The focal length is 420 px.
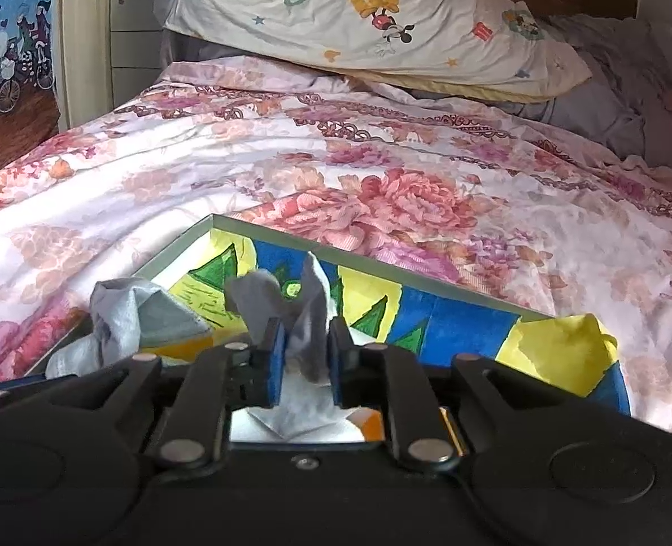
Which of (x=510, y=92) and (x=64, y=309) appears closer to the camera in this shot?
(x=64, y=309)

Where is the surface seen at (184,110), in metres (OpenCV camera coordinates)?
(-0.273, -0.290, 0.684)

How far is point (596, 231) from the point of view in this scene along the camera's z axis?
531 millimetres

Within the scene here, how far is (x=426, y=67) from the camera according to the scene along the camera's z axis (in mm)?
738

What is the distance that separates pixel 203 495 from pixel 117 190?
0.48 metres

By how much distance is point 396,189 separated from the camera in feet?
1.80

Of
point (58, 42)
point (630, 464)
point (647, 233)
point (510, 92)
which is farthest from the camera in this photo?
point (58, 42)

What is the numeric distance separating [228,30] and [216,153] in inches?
14.53

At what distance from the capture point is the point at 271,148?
60.7 cm

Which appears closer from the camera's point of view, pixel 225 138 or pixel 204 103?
pixel 225 138

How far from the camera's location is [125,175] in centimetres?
47.2

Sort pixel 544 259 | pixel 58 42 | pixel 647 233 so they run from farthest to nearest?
pixel 58 42, pixel 647 233, pixel 544 259

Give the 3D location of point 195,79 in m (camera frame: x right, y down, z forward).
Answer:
(-0.288, -0.396, 0.766)

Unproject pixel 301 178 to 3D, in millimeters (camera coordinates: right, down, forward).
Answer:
(-45, -124, 538)

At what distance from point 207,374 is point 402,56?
31.93 inches

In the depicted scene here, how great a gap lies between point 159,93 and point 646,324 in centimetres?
89.5

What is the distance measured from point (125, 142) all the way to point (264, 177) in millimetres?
238

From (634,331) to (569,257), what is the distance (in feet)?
0.46

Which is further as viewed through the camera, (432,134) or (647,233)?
(432,134)

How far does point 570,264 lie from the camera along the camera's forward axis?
0.45 meters

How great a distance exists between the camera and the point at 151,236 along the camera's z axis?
36.3cm

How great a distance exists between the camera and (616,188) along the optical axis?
659 mm

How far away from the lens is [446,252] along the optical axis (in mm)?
445
